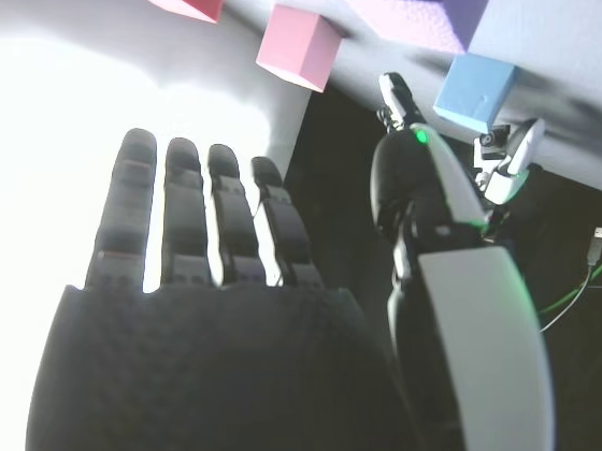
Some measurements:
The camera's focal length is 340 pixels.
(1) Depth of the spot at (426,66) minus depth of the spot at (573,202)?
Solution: -0.320 m.
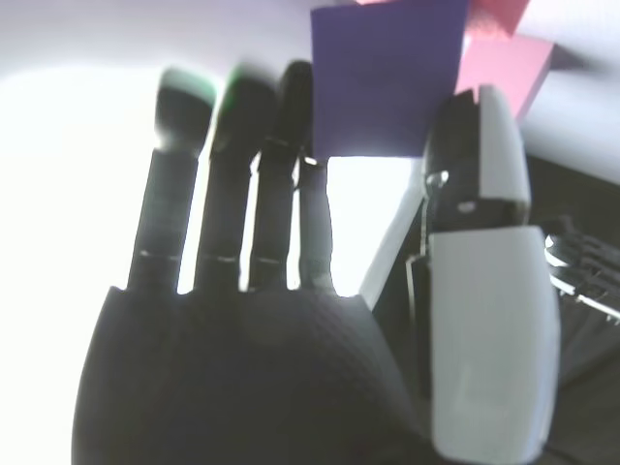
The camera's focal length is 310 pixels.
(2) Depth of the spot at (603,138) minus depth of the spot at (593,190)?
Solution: -0.238 m.
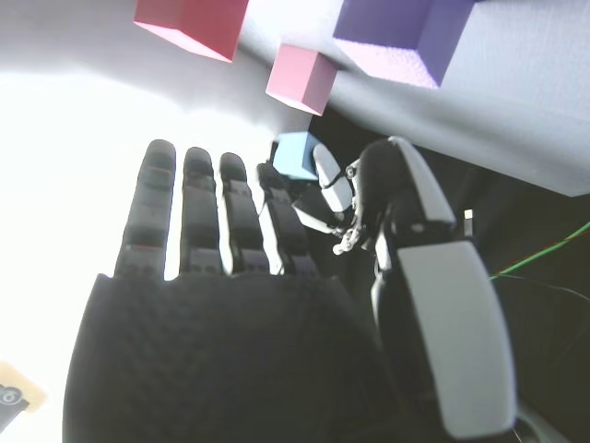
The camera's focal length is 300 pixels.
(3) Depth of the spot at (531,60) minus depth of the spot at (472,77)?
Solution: -0.067 m.
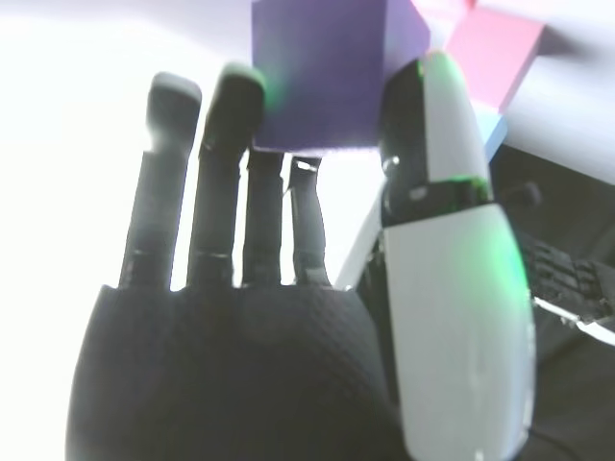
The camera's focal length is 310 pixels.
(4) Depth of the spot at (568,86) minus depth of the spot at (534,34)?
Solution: 0.073 m.
